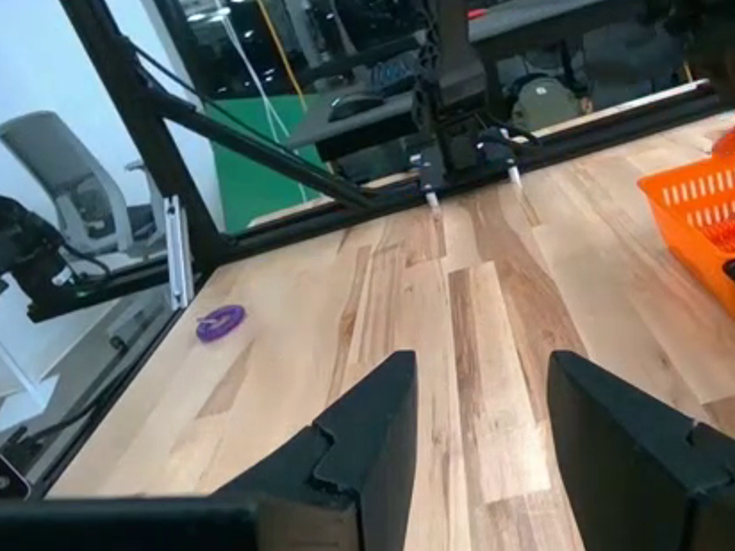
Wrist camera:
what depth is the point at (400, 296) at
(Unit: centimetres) 52.8 cm
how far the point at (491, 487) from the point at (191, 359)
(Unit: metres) 0.356 m
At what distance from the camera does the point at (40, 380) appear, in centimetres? 301.9 cm
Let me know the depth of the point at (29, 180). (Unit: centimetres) 283.0 cm
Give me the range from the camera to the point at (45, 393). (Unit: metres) 2.890 m
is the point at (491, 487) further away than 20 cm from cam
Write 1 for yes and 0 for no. 1
